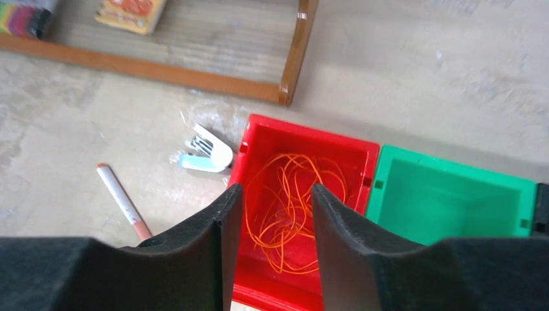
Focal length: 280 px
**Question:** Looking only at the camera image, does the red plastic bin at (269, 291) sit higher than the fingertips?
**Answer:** no

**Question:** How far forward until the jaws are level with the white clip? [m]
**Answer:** 0.111

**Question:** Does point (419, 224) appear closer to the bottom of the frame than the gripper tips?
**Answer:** yes

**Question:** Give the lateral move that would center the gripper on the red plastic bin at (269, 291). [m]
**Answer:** left 0.008

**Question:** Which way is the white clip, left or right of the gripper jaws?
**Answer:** left

